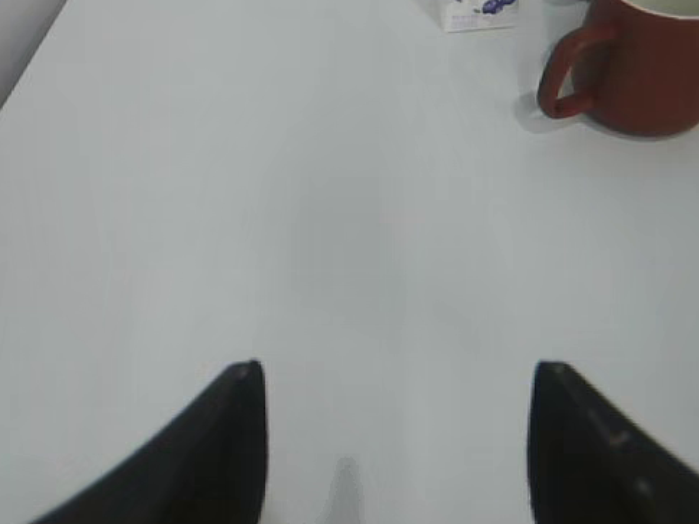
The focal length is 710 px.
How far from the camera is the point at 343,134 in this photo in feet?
1.428

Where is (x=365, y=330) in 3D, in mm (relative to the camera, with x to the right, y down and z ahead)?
(8, 33, 343)

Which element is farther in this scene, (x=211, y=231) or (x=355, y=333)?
(x=211, y=231)

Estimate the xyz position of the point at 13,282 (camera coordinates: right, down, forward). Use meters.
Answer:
(-0.171, 0.010, 0.374)

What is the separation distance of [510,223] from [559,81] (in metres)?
0.086

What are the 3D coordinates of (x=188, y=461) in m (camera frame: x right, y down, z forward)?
(-0.019, 0.024, 0.088)

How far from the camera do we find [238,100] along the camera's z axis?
0.462 meters

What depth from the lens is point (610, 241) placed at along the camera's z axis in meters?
0.370

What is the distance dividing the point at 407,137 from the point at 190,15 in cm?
21.4

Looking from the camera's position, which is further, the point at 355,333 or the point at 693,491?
the point at 355,333

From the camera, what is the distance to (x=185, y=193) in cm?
41.0

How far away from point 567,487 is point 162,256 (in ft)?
1.021

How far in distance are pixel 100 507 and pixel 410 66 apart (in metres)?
0.435

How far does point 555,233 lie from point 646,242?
0.153 feet

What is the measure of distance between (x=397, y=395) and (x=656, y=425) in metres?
0.111

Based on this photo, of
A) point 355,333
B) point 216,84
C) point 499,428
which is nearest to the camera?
point 499,428

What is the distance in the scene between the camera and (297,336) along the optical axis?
343 millimetres

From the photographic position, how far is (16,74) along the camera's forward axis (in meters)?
0.525

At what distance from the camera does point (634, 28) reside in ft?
1.214

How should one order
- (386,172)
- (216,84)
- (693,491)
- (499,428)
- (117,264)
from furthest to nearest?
(216,84) → (386,172) → (117,264) → (499,428) → (693,491)

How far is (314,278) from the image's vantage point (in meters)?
0.365

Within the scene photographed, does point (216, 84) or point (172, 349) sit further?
point (216, 84)

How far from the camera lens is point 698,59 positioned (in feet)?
1.219
